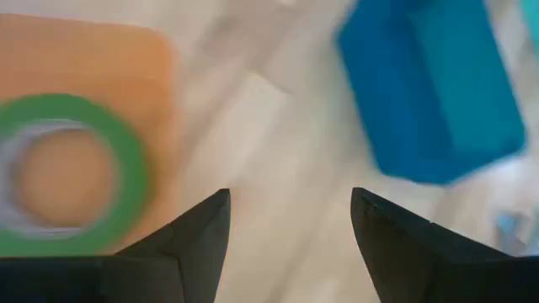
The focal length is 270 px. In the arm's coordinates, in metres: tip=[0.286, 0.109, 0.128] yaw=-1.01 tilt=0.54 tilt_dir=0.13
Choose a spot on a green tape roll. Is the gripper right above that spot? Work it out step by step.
Green tape roll: at (34, 108)
Where the gripper would land: (241, 192)
Offset right in the picture ≈ -0.150 m
Offset up in the picture ≈ 0.058 m
Picture right, in the arm's axes = (cos(yaw), sin(yaw)) = (cos(-1.01), sin(-1.01)) = (0.532, -0.847)
Picture up, in the arm's axes = (-sin(yaw), cos(yaw)) = (0.847, 0.532)
Move = offset right × picture right + offset up × picture up = -0.150 × (0.532, -0.847) + 0.058 × (0.847, 0.532) = (-0.031, 0.158) m
Goal = tip + move = (0.286, 0.109) + (-0.031, 0.158) = (0.255, 0.267) m
Distance to move = √((-0.031)² + 0.158²) = 0.161 m
Lined up (within 0.02 m)? 0.161 ≥ 0.02, so no
